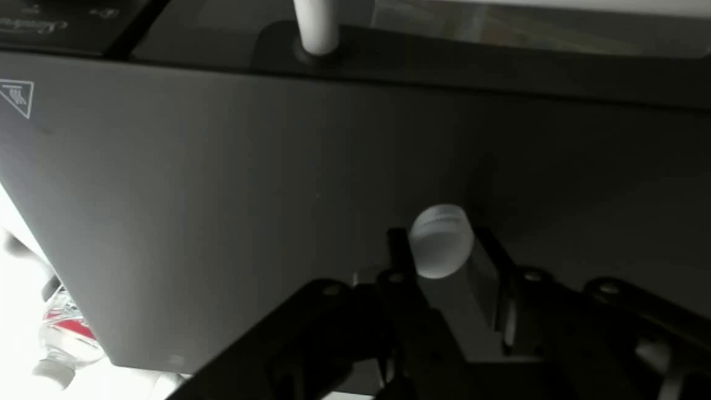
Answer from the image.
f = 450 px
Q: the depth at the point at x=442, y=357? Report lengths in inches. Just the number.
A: 3.4
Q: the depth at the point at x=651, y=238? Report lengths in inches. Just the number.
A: 6.7
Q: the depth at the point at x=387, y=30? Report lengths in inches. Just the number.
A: 6.3
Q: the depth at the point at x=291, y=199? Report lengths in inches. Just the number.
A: 7.0
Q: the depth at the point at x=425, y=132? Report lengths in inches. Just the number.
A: 6.0
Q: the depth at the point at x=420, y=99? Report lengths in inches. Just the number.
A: 5.7
